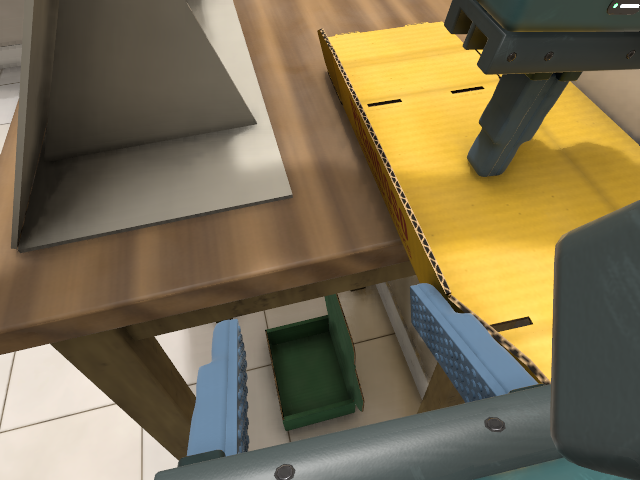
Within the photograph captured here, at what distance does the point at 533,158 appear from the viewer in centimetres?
30.5

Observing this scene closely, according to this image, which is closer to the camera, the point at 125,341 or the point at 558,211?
the point at 558,211

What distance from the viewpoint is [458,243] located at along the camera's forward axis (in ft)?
0.853

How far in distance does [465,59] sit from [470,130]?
10.2 cm

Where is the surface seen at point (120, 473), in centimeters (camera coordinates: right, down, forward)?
(-39.9, 46.7, 88.7)

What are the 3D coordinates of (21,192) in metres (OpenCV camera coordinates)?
(-0.163, -0.026, 0.243)

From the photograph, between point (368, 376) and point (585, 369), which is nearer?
point (585, 369)

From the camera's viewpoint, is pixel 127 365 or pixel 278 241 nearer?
pixel 278 241

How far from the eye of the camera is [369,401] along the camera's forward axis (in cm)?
96.2

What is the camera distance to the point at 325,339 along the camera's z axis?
105.5 cm

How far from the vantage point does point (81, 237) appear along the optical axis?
273mm

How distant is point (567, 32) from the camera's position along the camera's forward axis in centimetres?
20.1

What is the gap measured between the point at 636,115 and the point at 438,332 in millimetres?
255

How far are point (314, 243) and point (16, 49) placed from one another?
2224 millimetres

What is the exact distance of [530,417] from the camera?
0.106 meters

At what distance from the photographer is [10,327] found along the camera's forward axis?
0.238 metres

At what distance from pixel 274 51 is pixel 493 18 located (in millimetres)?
261

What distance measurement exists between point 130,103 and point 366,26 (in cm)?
25.5

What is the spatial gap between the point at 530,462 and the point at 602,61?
207 mm

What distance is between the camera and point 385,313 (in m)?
1.098

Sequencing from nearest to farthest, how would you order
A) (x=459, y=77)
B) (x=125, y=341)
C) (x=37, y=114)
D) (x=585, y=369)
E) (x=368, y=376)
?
(x=585, y=369) → (x=37, y=114) → (x=125, y=341) → (x=459, y=77) → (x=368, y=376)

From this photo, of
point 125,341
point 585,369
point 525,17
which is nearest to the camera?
point 585,369

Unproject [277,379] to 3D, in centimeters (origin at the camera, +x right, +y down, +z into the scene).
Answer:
(-9.5, 31.3, 99.7)
